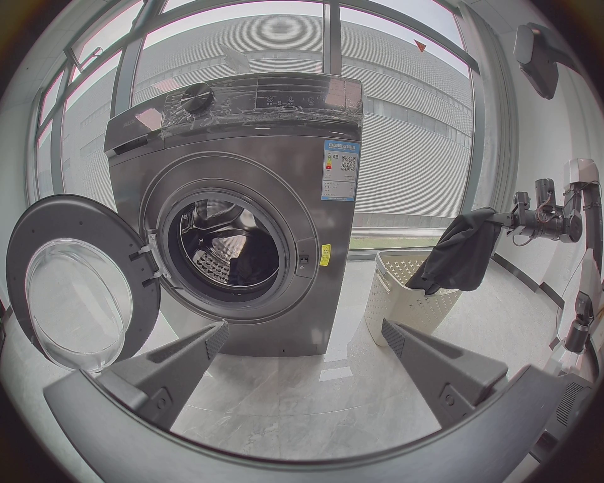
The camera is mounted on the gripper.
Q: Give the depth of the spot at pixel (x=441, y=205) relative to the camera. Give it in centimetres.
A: About 120.2 centimeters.
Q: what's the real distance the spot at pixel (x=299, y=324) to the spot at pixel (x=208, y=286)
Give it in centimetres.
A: Around 29.8 centimeters.
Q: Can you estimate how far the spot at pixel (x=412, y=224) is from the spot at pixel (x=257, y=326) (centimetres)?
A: Just about 142.3 centimeters.
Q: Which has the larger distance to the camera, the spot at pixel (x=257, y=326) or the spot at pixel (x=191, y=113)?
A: It would be the spot at pixel (x=257, y=326).
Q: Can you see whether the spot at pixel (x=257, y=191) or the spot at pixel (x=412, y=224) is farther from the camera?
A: The more distant is the spot at pixel (x=412, y=224).
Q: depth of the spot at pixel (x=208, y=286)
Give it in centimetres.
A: Maybe 44.6 centimeters.
